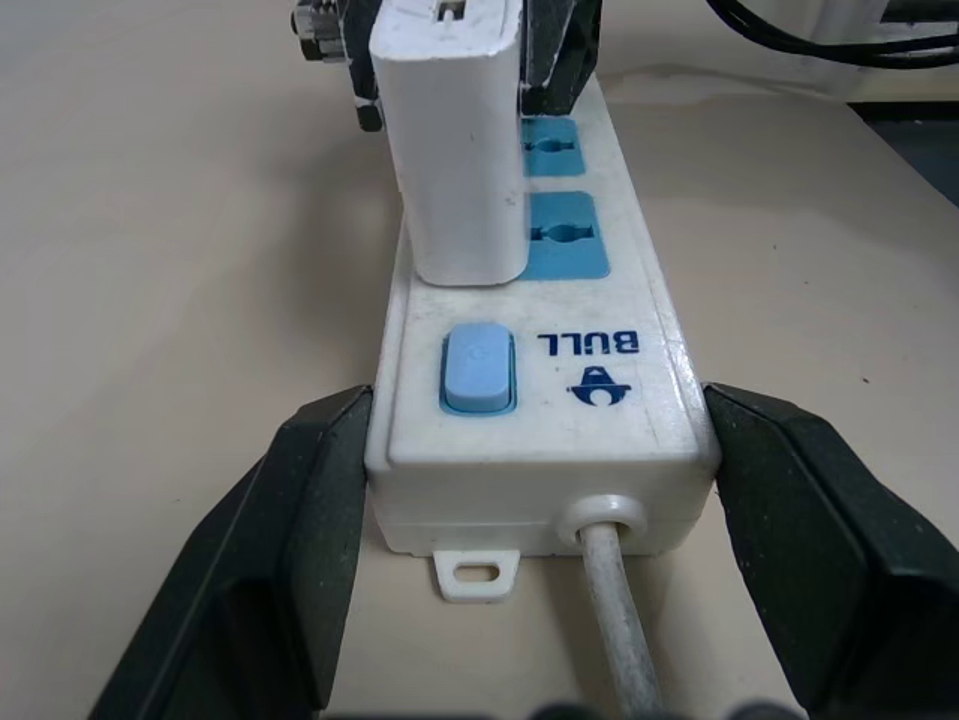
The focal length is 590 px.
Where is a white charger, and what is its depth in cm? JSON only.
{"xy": [450, 143], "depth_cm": 9.8}
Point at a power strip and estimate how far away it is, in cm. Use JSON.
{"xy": [546, 396], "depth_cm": 10.1}
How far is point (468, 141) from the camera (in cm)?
9.7
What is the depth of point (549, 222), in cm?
13.6
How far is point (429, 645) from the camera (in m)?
0.104
